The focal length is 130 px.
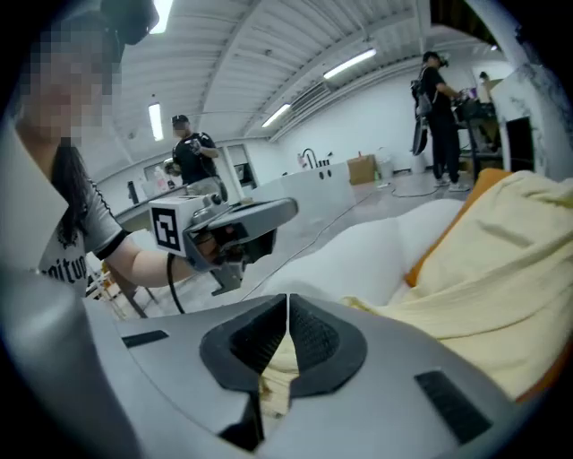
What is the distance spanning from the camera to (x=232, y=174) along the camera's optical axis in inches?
169.89

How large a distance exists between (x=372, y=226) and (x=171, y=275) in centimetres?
45.7

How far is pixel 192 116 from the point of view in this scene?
2159 millimetres

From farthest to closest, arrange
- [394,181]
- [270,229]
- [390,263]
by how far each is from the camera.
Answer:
1. [394,181]
2. [390,263]
3. [270,229]

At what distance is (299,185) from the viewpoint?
1401 mm

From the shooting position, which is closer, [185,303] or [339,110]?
[185,303]

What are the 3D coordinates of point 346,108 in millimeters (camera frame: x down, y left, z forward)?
(-3341, -1612, 2867)

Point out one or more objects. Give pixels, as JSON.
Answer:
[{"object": "yellow garment", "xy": [277, 368]}]

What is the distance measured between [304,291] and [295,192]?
1201 mm

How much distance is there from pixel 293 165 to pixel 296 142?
90.0 centimetres

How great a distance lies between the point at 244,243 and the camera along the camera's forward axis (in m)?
0.192

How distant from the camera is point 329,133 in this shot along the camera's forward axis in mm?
3599

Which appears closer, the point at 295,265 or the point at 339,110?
the point at 295,265

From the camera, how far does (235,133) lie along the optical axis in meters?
3.963

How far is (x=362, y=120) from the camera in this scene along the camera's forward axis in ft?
9.202

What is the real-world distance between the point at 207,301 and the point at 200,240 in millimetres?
849

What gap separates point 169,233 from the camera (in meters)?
0.128

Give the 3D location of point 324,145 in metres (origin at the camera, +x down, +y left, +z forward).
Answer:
(-2.671, -1.151, 3.938)
